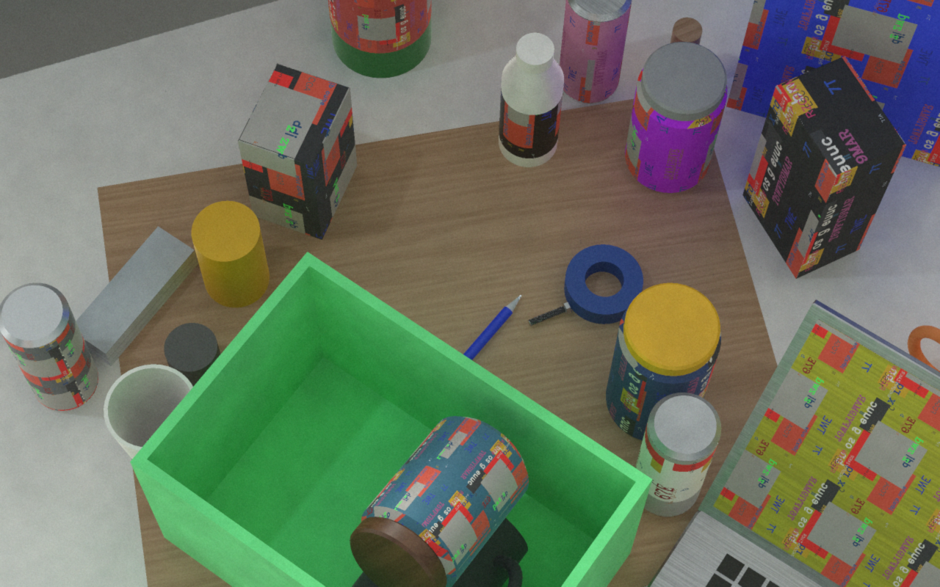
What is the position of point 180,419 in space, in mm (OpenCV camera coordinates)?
(-202, 88, 1281)

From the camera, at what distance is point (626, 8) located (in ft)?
4.850

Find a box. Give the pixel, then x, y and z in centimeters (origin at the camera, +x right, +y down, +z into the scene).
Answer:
[822,166], at (26.4, -9.6, 137.9)

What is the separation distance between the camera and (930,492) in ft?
4.345

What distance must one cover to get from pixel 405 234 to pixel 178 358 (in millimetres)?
224

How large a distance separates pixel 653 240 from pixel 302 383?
0.316m

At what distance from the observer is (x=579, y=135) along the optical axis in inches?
62.14

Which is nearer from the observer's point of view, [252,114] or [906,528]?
[906,528]

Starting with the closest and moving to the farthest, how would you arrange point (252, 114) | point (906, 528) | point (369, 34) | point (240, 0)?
point (906, 528)
point (252, 114)
point (369, 34)
point (240, 0)

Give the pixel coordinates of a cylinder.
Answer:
[191, 350]

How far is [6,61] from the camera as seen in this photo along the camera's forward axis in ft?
5.481

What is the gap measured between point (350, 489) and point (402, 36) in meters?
0.390

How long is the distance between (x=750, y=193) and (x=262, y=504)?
48.0 centimetres

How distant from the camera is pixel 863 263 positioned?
1530 mm

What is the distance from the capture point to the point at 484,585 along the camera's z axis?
1.334 metres

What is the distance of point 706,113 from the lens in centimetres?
144.5

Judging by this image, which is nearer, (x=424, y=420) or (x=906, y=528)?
(x=906, y=528)

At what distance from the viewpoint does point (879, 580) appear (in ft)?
4.500

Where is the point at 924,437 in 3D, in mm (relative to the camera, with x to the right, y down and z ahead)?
(325, 103, 1310)
